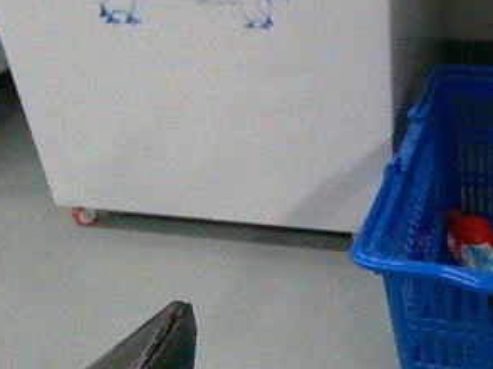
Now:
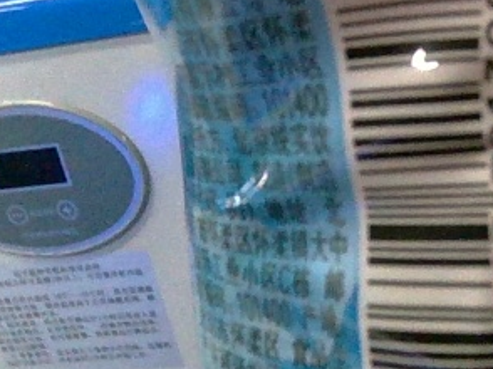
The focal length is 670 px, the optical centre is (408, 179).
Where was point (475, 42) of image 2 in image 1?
out of view
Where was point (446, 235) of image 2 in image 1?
out of view
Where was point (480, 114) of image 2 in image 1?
out of view
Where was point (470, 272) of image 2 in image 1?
out of view
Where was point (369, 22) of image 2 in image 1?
out of view
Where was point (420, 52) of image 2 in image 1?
out of view
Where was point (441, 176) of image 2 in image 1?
out of view
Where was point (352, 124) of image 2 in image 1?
out of view
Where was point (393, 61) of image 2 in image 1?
out of view
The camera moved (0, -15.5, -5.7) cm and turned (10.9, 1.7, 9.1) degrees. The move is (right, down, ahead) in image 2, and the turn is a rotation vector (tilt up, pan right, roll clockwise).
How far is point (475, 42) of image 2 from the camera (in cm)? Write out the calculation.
Match in image 1: out of view, so can't triangulate
Estimated depth: about 5.4 cm
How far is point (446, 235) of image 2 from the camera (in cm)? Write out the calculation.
Match in image 1: out of view, so can't triangulate
Estimated depth: about 5.6 cm
